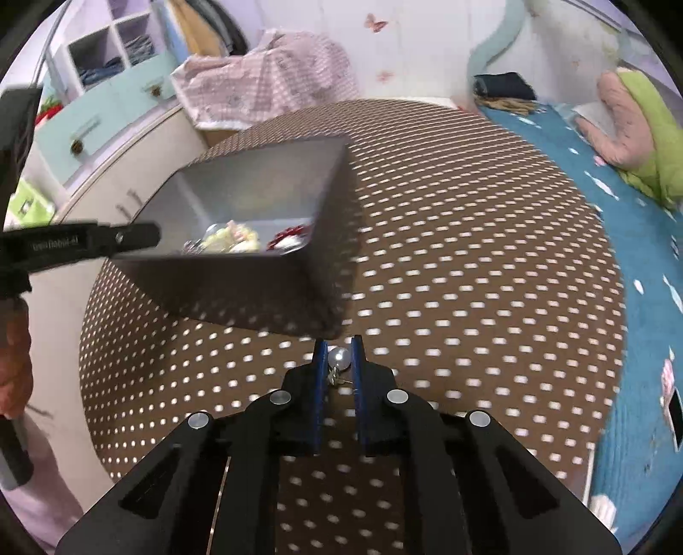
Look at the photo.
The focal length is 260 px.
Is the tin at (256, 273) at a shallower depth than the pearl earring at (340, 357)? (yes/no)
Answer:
yes
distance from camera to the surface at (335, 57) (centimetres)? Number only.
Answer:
95
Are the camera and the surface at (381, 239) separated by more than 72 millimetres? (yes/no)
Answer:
yes
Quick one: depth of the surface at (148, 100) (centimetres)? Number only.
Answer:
67
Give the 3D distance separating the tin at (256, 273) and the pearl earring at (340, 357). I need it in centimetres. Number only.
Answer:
6
